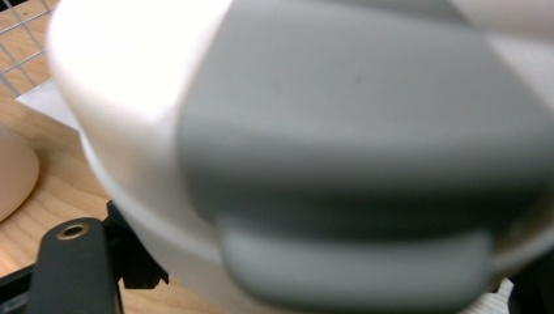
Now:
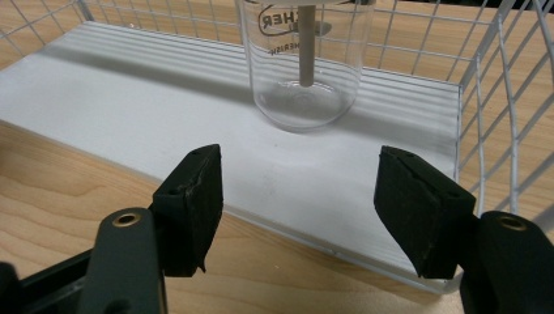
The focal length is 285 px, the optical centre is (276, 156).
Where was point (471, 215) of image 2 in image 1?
on the gripper
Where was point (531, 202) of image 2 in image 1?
out of view
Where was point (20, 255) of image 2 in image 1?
hidden
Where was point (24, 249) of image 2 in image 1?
hidden
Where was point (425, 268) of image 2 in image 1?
on the gripper
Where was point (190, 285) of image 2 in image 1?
out of view
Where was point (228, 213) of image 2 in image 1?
hidden
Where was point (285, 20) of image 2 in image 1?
moved
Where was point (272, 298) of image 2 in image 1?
out of view
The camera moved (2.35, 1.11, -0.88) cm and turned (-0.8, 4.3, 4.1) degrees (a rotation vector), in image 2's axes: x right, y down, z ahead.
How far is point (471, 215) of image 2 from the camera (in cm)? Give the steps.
In image 1: it moves with the camera, so can't triangulate
Estimated depth ≈ 7.0 cm
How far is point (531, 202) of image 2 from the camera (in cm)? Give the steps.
In image 1: out of view, so can't triangulate
Estimated depth ≈ 16.5 cm
